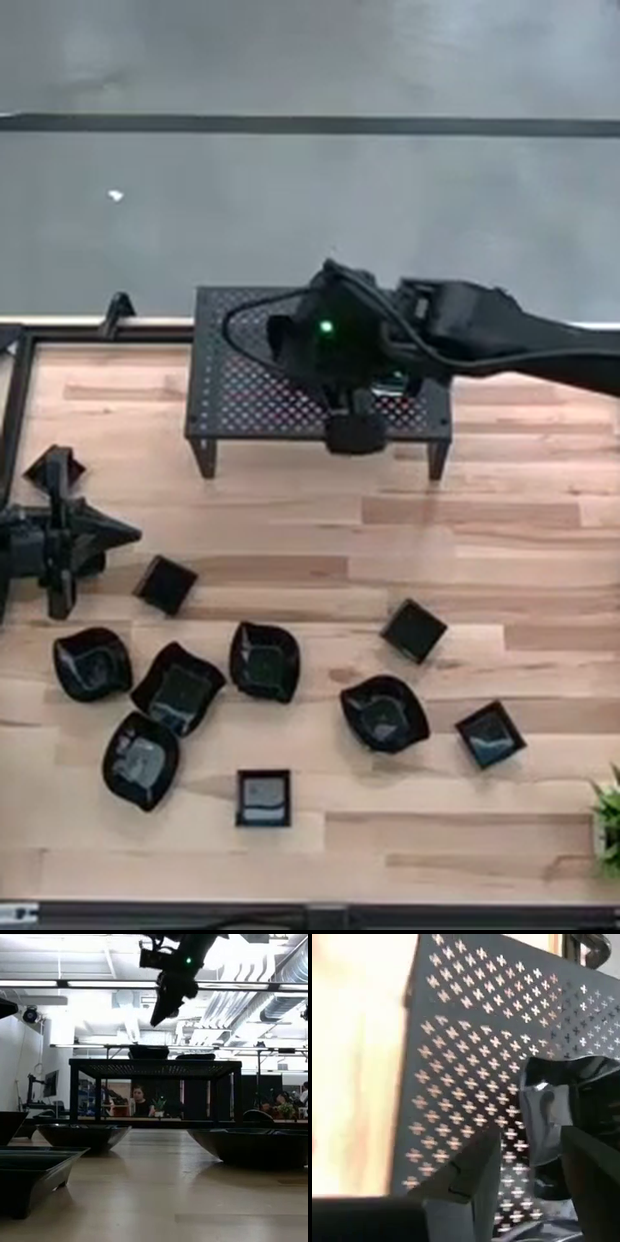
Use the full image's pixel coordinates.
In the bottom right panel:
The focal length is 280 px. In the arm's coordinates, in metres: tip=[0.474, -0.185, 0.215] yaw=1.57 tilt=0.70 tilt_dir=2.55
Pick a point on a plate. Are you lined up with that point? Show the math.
Plate: at (580, 1101)
Going straight down, the gripper lands at: (471, 1139)
Offset right in the image: about 0.085 m
Offset up in the image: about 0.030 m
Image right, in the arm's axes = (cos(yaw), sin(yaw)) = (cos(1.57), sin(1.57)) = (0.001, 1.000)
Image up, in the arm's axes = (-sin(yaw), cos(yaw)) = (-1.000, 0.001)
Move = offset right * image right + offset up * image up = 0.085 * (0.001, 1.000) + 0.030 * (-1.000, 0.001) = (-0.030, 0.085) m
New position = tip + move = (0.474, -0.185) + (-0.030, 0.085) = (0.444, -0.100) m
Length of the move = sqrt((-0.030)^2 + 0.085^2) = 0.090 m
Lined up (within 0.02 m)? 0.090 >= 0.02, so no
